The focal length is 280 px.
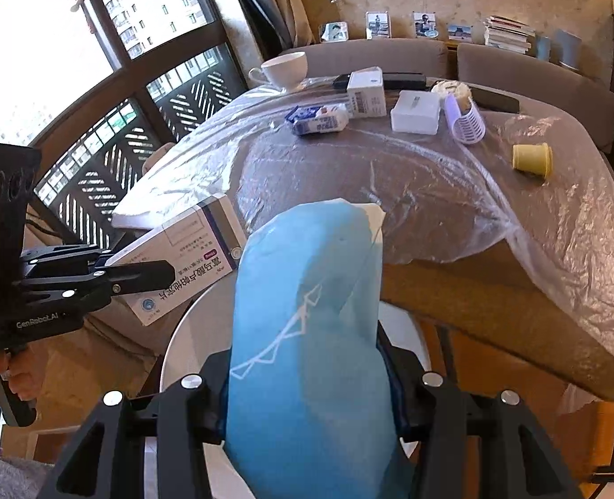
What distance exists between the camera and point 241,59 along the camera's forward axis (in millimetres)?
1339

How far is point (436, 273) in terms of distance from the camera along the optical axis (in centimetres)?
17.8

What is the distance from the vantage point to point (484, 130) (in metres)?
0.239

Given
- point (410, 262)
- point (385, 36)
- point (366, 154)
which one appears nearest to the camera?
point (410, 262)

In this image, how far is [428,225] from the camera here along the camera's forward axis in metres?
0.207

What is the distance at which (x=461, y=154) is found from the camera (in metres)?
0.247

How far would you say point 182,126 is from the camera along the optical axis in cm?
131.6

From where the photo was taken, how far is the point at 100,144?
96.4cm

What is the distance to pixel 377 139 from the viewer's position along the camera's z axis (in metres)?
0.303

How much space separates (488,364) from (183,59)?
1639 millimetres

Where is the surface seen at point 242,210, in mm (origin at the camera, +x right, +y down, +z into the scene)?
(-68, -41, 282)

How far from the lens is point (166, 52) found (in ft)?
3.216

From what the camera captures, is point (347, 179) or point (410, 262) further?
point (347, 179)

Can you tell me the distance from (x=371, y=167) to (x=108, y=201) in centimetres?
130.7

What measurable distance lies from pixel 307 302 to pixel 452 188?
0.702 ft

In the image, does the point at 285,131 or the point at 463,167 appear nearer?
the point at 463,167

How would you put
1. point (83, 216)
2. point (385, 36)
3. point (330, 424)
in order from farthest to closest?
1. point (385, 36)
2. point (83, 216)
3. point (330, 424)

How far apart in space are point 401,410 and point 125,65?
1442mm

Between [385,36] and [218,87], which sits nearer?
[385,36]

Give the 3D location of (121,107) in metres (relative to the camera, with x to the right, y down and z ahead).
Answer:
(-0.904, -0.707, 0.983)

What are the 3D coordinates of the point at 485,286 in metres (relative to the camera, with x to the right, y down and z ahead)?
(0.124, 0.024, 0.161)

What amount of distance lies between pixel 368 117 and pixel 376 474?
38.1 cm

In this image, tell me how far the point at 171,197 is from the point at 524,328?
411mm
